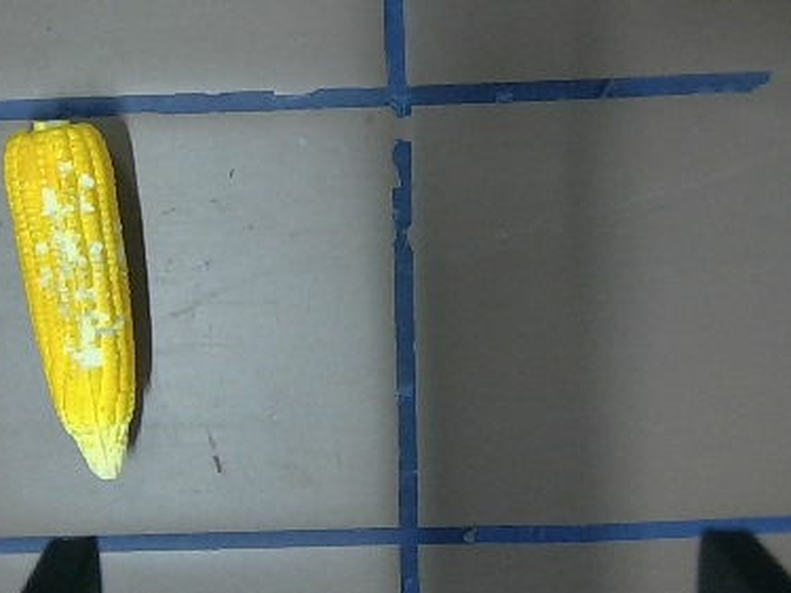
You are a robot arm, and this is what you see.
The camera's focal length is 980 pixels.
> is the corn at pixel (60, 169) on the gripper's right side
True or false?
False.
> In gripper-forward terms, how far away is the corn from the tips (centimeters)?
29.5 centimetres.
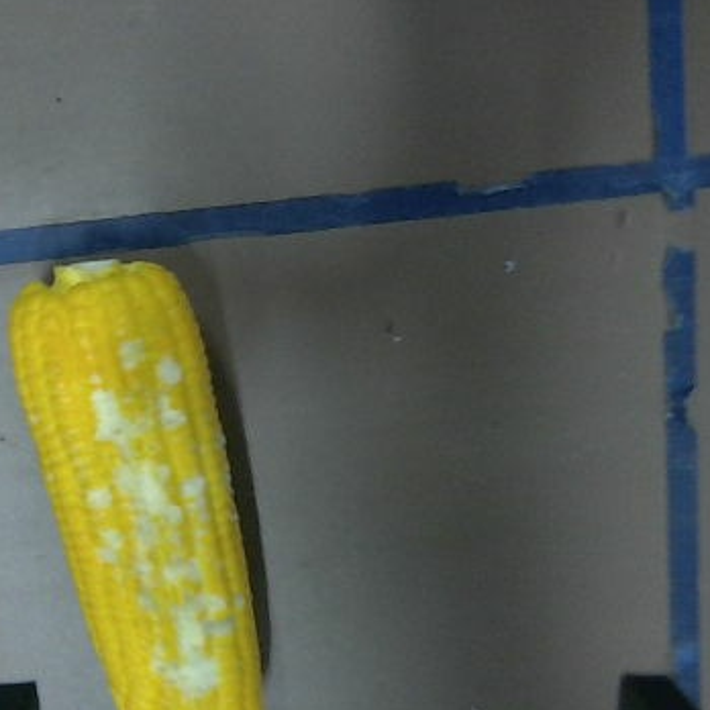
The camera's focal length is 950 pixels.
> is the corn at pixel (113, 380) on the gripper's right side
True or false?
False.
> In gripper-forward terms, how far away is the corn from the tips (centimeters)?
8.1 centimetres.
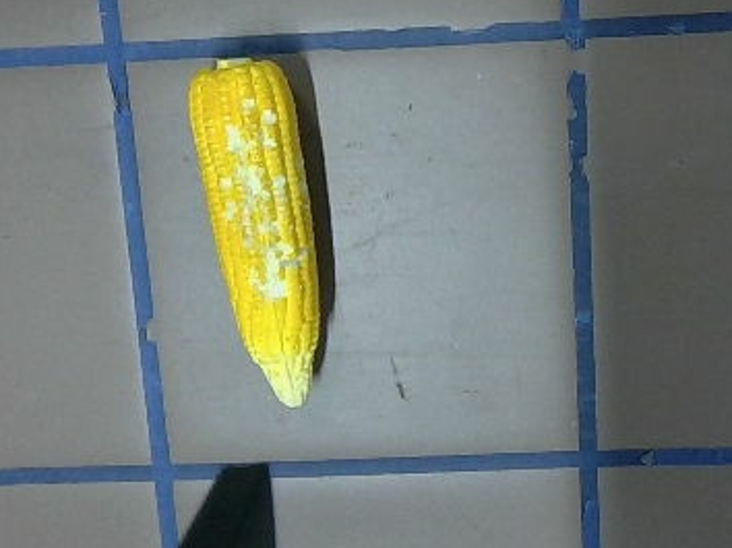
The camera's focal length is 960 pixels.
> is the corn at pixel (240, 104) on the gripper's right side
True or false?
False.
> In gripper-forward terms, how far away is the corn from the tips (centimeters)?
29.9 centimetres.
